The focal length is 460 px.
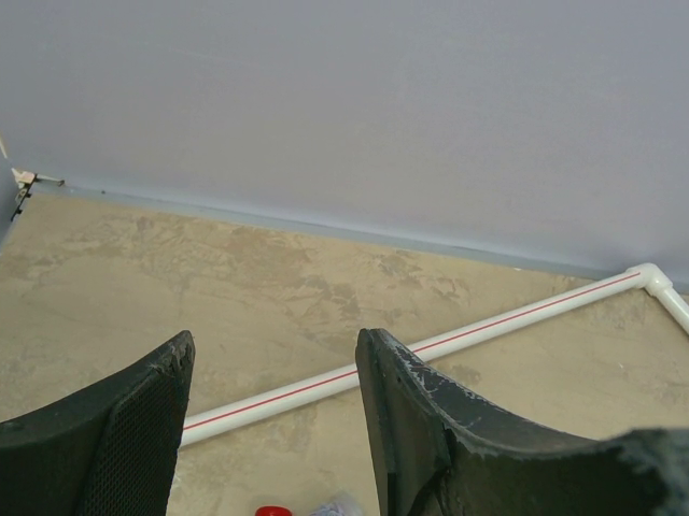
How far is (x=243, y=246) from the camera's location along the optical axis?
0.608 m

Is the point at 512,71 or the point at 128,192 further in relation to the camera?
the point at 128,192

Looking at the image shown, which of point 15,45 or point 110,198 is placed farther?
point 110,198

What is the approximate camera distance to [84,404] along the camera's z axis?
81 millimetres

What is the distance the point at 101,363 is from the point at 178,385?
42.1 cm

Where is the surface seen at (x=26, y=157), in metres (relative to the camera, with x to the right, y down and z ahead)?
(-0.416, -0.132, 0.572)

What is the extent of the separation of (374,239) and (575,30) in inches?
13.39

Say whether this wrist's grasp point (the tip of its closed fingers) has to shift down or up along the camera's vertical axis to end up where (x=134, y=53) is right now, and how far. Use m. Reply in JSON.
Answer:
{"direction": "up", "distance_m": 0.236}

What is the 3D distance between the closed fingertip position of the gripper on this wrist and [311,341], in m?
0.413

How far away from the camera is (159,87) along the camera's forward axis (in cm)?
48.9

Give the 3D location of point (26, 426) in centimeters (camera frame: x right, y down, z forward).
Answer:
(-5.0, 2.7, 6.8)

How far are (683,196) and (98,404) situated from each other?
0.725 metres

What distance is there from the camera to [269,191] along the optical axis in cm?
61.8

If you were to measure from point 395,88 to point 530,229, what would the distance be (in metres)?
0.310

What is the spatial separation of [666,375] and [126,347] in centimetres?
70.0

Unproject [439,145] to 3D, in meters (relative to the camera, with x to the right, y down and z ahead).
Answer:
(0.111, -0.132, 0.553)

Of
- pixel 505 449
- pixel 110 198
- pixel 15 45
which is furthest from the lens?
pixel 110 198

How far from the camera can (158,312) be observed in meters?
0.523

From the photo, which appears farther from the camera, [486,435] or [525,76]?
[525,76]

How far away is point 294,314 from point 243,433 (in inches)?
6.10

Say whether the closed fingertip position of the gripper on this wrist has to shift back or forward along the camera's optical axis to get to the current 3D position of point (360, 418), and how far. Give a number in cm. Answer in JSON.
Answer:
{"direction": "forward", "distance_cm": 36.5}

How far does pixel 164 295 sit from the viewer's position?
0.537 meters

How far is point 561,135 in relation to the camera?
540 millimetres

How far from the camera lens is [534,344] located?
63.1 centimetres

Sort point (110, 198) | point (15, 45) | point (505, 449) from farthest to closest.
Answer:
point (110, 198), point (15, 45), point (505, 449)

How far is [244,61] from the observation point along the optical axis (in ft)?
1.526

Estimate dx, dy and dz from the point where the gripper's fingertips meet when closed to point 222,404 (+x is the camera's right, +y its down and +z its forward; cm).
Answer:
(-11.1, 13.0, 33.4)
